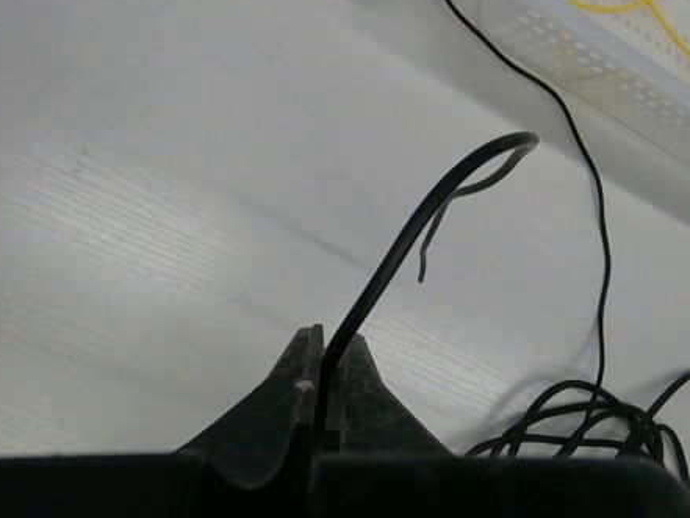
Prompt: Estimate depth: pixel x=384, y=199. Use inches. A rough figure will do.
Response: 15 inches

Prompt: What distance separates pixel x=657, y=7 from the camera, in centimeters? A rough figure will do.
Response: 43 centimeters

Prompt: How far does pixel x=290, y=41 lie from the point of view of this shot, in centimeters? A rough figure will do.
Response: 36 centimeters

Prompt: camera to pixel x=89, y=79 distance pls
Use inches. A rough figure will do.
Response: 13 inches

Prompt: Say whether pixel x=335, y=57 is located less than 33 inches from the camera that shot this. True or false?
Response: true

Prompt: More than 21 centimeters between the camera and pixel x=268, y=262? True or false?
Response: true

